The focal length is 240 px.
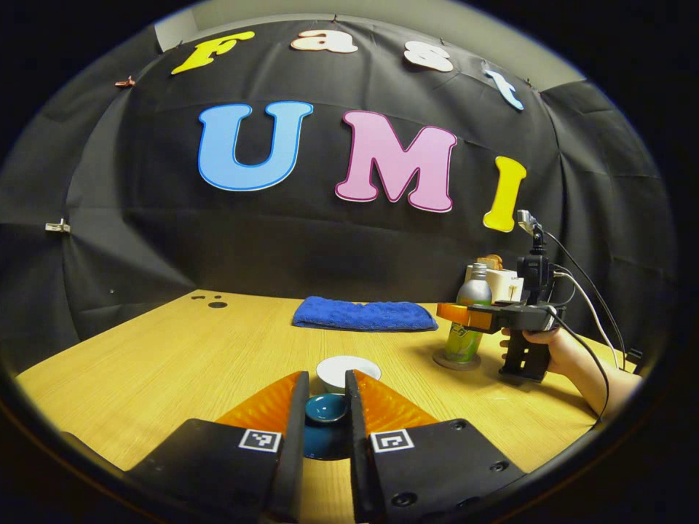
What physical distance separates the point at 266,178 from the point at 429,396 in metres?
0.649

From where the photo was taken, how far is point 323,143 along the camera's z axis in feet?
1.879

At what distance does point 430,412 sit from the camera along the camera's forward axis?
0.221m

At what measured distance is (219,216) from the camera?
56.4cm

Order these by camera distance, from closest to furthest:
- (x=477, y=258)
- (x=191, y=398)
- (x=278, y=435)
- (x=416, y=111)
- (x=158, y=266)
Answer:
(x=278, y=435) < (x=191, y=398) < (x=158, y=266) < (x=416, y=111) < (x=477, y=258)

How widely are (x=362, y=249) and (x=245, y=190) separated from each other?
1.262ft

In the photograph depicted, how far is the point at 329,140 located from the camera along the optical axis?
0.574 meters

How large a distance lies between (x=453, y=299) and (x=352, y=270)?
1.336ft

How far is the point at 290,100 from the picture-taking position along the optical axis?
0.514 m

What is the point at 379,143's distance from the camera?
0.599 metres

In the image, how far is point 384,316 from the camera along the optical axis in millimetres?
545

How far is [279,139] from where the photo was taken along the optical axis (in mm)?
538

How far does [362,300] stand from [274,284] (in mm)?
277

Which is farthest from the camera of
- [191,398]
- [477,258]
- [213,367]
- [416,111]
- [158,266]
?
[477,258]

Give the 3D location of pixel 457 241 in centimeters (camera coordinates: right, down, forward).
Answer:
(36.7, -7.7, 72.0)

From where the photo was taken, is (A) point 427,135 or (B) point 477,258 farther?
(B) point 477,258

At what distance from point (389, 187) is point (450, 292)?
45.8cm

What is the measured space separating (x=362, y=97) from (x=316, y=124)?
0.196m

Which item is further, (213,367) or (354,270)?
(354,270)

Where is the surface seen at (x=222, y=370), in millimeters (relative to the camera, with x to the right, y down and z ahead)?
(-180, 181, 264)

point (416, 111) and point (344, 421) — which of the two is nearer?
point (344, 421)

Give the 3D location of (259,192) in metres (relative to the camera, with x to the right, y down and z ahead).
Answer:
(-0.242, -0.218, 0.571)

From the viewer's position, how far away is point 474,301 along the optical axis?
333mm
